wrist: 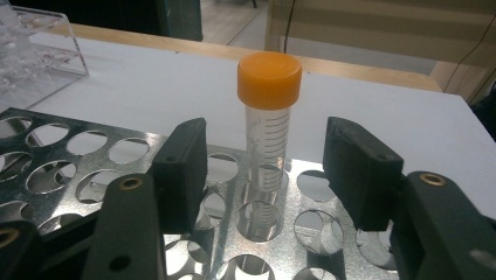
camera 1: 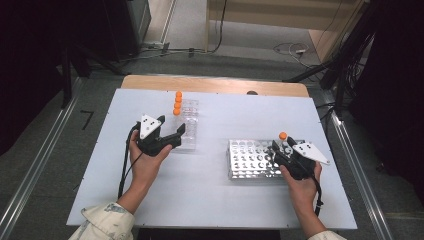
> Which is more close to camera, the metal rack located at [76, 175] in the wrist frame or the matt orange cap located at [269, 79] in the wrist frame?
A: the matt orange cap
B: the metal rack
A
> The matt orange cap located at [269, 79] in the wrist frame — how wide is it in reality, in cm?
2.0 cm
